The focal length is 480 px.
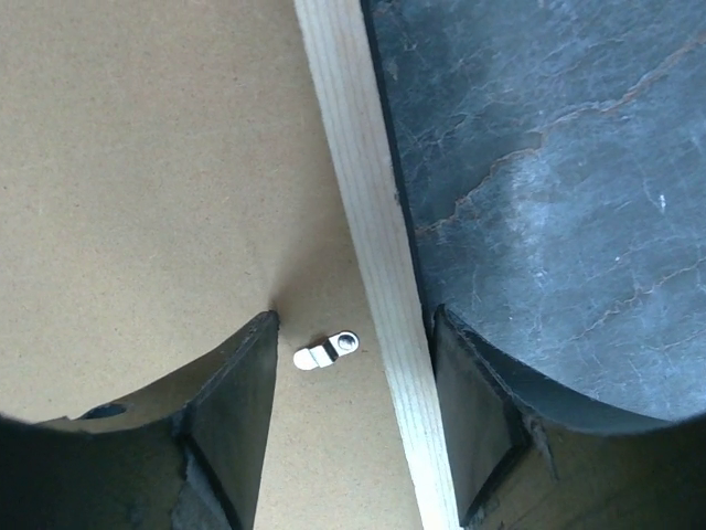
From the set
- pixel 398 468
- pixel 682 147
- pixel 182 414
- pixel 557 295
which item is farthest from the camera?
pixel 398 468

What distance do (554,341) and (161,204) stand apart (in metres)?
0.13

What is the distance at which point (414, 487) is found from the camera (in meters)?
0.18

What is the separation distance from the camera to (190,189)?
14.0 cm

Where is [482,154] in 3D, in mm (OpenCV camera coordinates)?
(36, -31, 132)

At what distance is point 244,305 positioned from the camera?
0.15m

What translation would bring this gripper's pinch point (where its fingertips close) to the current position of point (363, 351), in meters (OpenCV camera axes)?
(0.003, 0.011, 0.007)

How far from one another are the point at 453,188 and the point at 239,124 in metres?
0.06

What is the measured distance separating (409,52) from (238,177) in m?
0.06

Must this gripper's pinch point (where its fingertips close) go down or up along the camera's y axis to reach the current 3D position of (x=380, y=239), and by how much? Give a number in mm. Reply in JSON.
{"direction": "up", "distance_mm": 24}

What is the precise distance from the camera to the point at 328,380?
0.534 ft

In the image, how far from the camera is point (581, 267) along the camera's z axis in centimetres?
14.1

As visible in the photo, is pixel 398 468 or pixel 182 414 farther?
pixel 398 468

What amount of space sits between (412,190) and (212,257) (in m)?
0.06

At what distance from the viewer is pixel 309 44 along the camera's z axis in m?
0.12

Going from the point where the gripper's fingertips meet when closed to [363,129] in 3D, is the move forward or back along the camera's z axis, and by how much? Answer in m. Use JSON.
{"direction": "back", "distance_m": 0.029}

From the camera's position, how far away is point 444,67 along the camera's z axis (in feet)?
0.41

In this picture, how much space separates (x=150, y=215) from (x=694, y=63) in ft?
0.50

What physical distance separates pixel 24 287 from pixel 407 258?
0.13 metres

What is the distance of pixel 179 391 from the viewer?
3.33 inches

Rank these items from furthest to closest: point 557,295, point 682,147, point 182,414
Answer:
point 557,295, point 682,147, point 182,414

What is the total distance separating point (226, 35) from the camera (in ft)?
0.40

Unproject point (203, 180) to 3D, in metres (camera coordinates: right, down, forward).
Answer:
(-0.043, -0.024, 0.138)

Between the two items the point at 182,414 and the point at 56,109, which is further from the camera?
the point at 56,109

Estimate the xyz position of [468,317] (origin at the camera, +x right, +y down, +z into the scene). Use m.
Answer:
(0.037, 0.017, 0.154)

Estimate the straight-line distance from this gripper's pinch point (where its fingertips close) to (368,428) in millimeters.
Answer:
47
